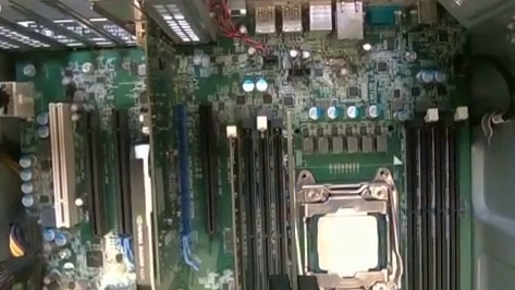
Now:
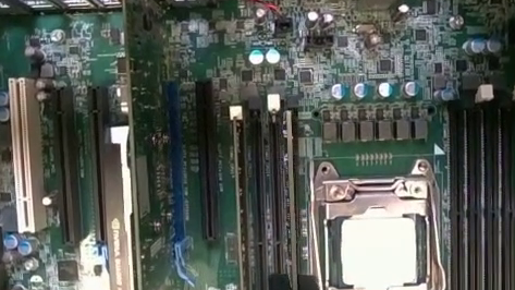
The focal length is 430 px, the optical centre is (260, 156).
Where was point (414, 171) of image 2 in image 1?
[377, 178]
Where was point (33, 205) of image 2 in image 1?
[68, 205]
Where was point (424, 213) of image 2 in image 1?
[384, 211]
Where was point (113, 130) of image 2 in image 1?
[137, 148]
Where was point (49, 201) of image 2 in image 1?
[81, 202]
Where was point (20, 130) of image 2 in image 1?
[58, 145]
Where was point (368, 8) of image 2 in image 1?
[339, 45]
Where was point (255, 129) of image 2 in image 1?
[247, 144]
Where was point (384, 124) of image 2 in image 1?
[352, 140]
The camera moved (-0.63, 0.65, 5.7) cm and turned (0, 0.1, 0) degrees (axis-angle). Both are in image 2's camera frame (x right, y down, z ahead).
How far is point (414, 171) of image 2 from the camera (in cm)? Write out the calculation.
Same point in image 1: (377, 178)
Lens distortion: small
Without the rotation = (377, 178) rotated by (0, -0.1, 0) degrees = (376, 178)
Parallax in x = 376 - 414 = -38 px
Pixels from centre = 376 - 260 = 116 px
Depth = (focal length · move right - pixels from centre · move ahead) / parallax = (430 · (-0.63) - 116 · 5.7) / (-38) = (-270.9 - 661.2) / (-38) = -932.1 / (-38) = 24.5 cm
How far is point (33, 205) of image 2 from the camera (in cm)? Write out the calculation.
Same point in image 1: (68, 205)
Lens distortion: small
Without the rotation = (68, 205) rotated by (0, -0.1, 0) degrees = (67, 205)
Parallax in x = 67 - 33 = 34 px
Pixels from centre = 67 - 260 = -193 px
Depth = (focal length · move right - pixels from centre · move ahead) / parallax = (430 · (-0.63) - (-193) · 5.7) / 34 = (-270.9 - (-1100.1)) / 34 = 829.2 / 34 = 24.4 cm
